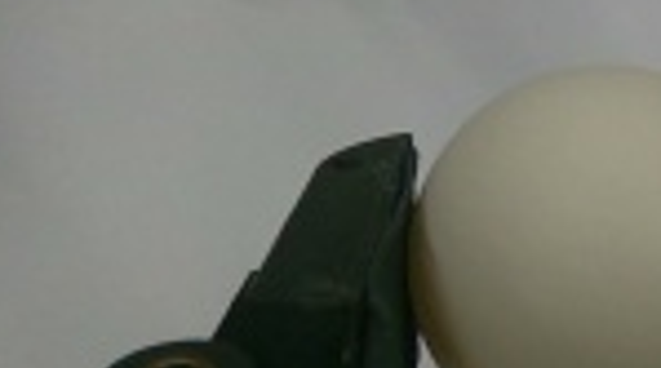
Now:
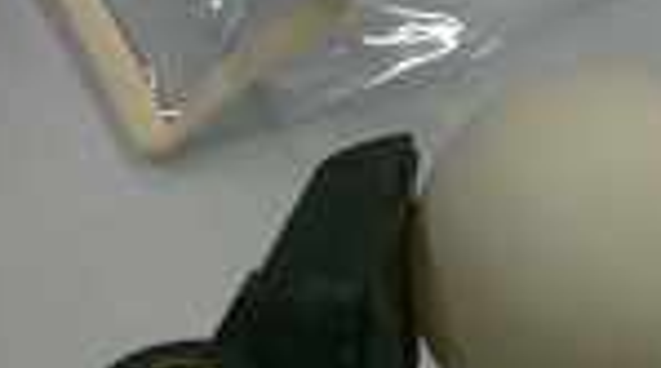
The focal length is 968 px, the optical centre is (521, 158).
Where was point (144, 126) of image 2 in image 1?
out of view
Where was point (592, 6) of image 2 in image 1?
out of view
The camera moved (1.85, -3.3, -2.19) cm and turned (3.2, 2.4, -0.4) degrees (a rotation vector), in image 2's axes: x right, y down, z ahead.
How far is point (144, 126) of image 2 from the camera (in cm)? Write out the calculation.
In image 1: out of view, so can't triangulate
Depth by eye ≈ 25.0 cm
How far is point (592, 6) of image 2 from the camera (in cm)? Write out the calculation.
In image 1: out of view, so can't triangulate
Depth by eye ≈ 30.8 cm
